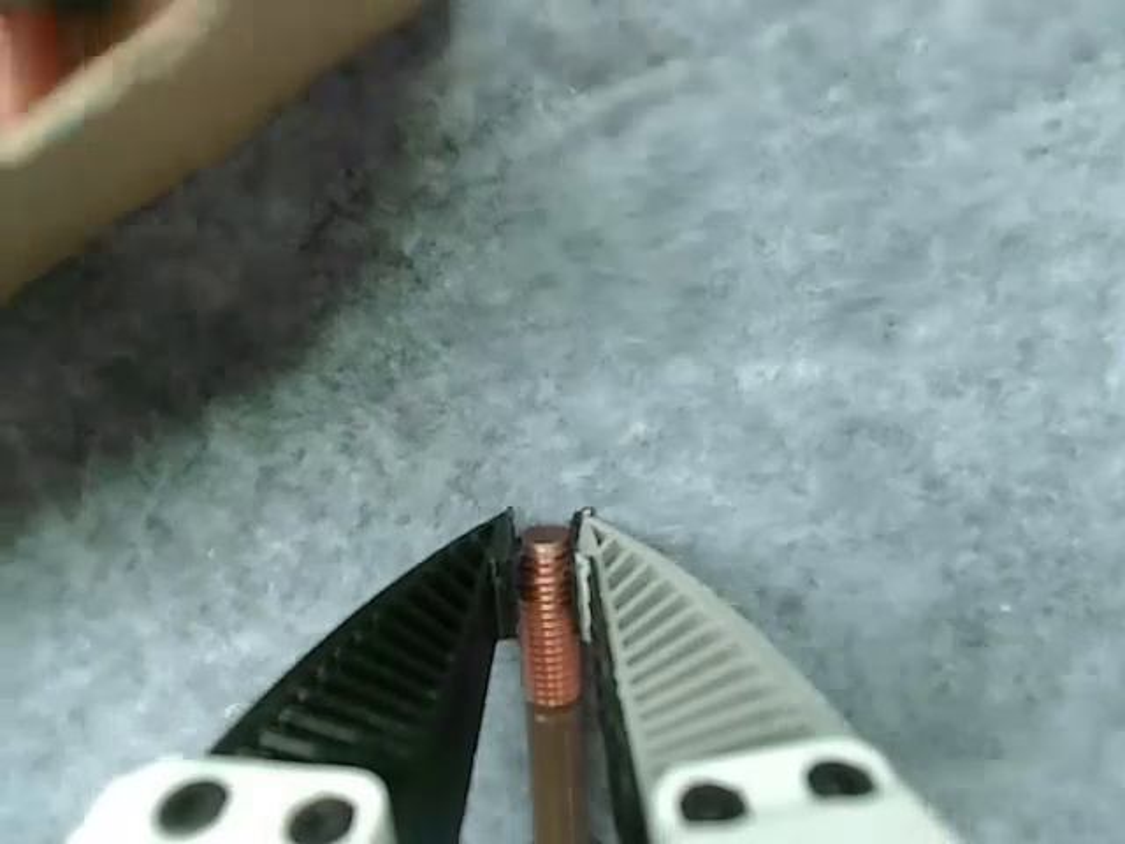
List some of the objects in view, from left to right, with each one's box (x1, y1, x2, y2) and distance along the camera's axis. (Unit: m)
red object: [0, 11, 65, 127]; 0.087 m
cardboard box: [0, 0, 420, 302]; 0.065 m

